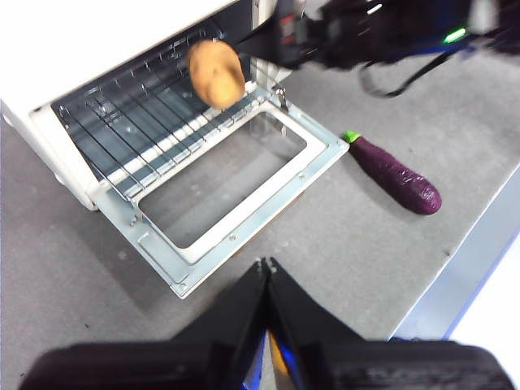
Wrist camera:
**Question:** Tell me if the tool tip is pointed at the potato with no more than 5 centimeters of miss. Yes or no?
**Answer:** No.

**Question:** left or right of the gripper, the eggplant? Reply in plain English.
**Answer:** Right, I think.

